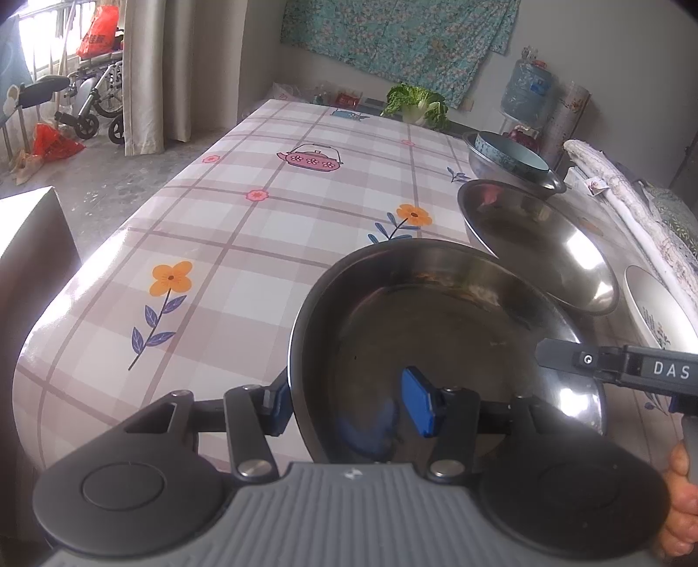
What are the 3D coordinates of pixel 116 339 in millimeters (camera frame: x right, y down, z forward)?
(-144, 26, 161)

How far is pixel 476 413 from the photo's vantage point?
83 mm

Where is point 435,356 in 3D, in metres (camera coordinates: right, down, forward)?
(0.050, 0.035, 0.184)

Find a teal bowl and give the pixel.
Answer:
(508, 153)

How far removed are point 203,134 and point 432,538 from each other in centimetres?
182.9

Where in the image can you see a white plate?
(655,314)

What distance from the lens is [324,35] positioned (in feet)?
5.009

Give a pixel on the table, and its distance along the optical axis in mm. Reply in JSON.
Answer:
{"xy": [244, 244], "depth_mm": 236}

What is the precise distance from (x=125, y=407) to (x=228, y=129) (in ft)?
5.811

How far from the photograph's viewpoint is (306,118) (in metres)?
0.454

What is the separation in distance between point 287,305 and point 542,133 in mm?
2277

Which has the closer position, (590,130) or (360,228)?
(360,228)

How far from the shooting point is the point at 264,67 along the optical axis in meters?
1.519

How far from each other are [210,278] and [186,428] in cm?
15.3

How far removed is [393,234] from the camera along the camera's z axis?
0.278 m

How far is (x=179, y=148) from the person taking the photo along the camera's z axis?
1.306m

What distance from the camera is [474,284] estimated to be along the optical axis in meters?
0.210

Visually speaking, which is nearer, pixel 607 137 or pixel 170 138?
pixel 170 138

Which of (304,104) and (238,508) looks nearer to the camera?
(238,508)

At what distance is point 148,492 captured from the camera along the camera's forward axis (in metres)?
0.046
